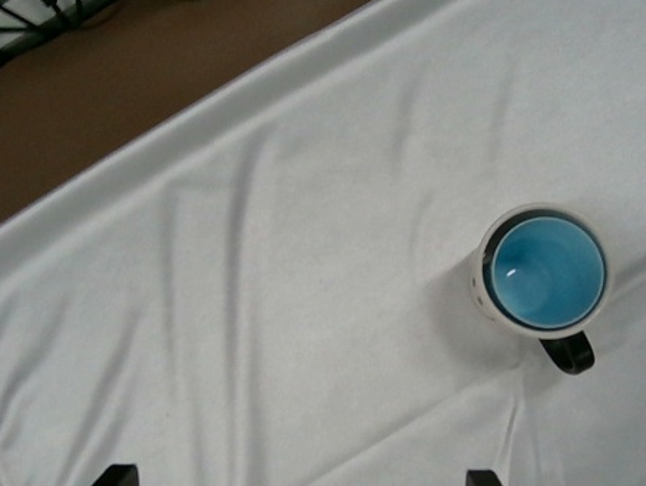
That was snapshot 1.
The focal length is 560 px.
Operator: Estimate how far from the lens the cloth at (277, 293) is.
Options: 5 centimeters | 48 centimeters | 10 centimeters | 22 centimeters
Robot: 48 centimeters
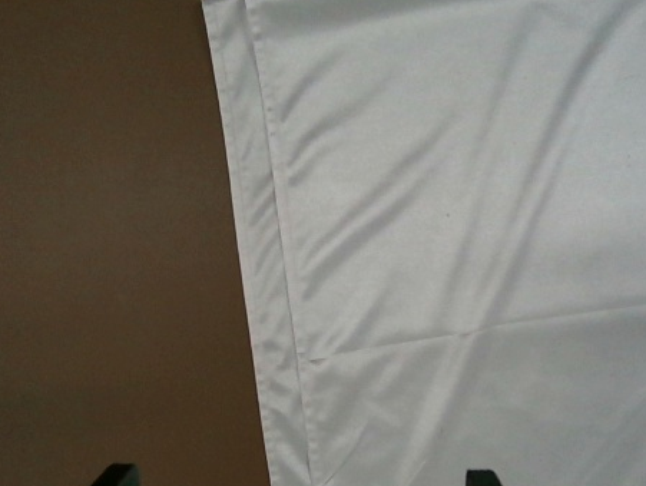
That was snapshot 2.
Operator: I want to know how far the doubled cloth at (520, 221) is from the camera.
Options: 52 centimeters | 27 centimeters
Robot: 52 centimeters
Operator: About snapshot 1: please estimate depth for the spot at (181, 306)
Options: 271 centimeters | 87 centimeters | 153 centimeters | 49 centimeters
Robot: 49 centimeters
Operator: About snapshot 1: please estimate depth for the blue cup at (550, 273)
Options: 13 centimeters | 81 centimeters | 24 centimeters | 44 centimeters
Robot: 44 centimeters
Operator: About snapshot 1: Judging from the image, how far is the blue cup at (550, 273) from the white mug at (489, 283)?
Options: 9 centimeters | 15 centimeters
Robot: 9 centimeters
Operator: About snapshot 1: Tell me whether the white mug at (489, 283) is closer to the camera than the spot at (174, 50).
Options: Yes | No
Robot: Yes
